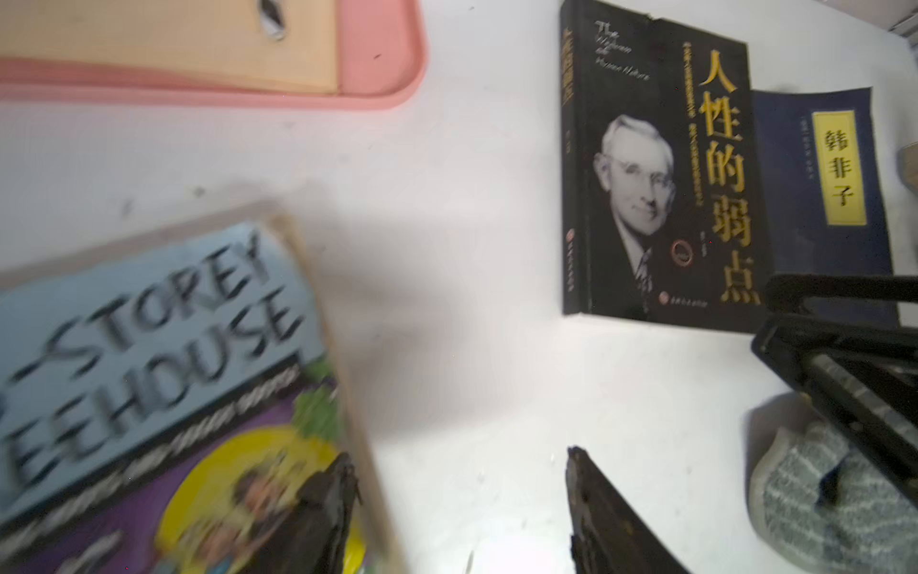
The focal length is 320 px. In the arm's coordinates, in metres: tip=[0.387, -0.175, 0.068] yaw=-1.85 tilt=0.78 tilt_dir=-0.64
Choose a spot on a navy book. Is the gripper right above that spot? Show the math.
Navy book: at (820, 198)
Spot straight below the gripper: (418, 432)
Gap right in the image ~ 0.329 m
Gap up in the image ~ 0.152 m
Image right, in the arm's axes = (cos(yaw), sin(yaw)) = (cos(-1.85), sin(-1.85)) = (-0.276, -0.961)
Image up, in the arm's axes = (-sin(yaw), cos(yaw)) = (0.961, -0.276)
Move = gap right * image right + gap up * image up = 0.329 * (-0.276, -0.961) + 0.152 * (0.961, -0.276) = (0.055, -0.358) m
Target = tip + move = (0.387, -0.175) + (0.055, -0.358) = (0.442, -0.533) m
Length of the move = sqrt(0.055**2 + (-0.358)**2) = 0.362 m
Lined up (within 0.02 m)? 0.362 >= 0.02, so no
